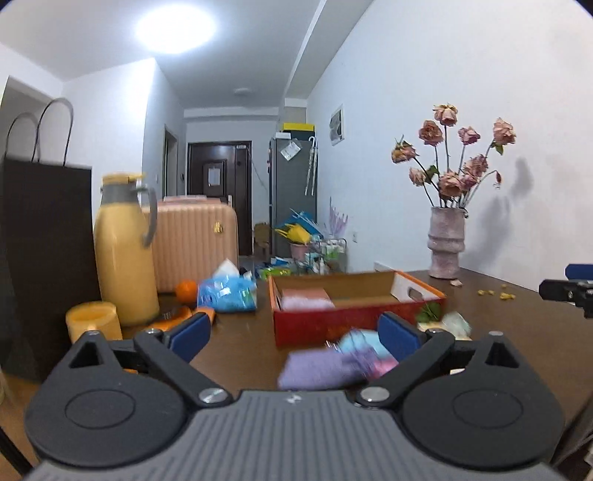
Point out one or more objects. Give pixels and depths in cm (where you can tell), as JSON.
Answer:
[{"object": "yellow mug", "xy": [95, 320], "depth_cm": 33.4}, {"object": "yellow thermos", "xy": [124, 252], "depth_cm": 48.0}, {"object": "pink folded cloth", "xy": [306, 300], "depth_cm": 57.0}, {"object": "red cardboard box", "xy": [334, 326], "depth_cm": 45.0}, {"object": "blue tissue pack", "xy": [228, 292], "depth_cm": 59.4}, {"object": "black paper bag", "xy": [45, 259]}]

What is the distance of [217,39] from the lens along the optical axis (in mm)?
2199

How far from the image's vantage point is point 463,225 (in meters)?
0.807

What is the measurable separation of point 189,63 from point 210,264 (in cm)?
318.8

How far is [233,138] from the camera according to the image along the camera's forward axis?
15.627 ft

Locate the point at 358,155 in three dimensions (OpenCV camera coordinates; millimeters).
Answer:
(505, -729, 2079)

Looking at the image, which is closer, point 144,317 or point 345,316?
point 345,316

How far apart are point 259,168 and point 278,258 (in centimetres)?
229.0

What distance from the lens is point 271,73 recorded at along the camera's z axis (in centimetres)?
316.7

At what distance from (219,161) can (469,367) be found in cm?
520.5

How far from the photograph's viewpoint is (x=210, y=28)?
77.74 inches

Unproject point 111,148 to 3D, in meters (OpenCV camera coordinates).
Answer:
(-2.010, -1.080, 2.399)

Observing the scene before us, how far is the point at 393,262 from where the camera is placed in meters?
1.651

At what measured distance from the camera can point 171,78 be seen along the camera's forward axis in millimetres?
2969

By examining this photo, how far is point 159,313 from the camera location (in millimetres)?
565

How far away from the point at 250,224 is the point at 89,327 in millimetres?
4801

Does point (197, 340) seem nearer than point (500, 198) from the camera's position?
Yes

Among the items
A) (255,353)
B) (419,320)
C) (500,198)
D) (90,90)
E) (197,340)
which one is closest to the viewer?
(197,340)
